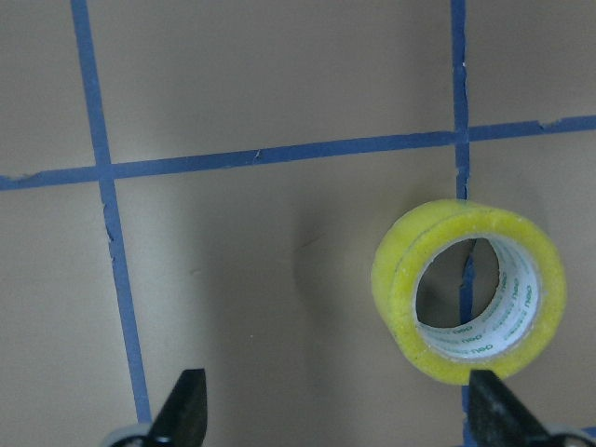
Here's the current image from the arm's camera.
| lateral correction for the tape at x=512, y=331 | right |
| the tape depth (from camera) (centimeters) | 28.1 |
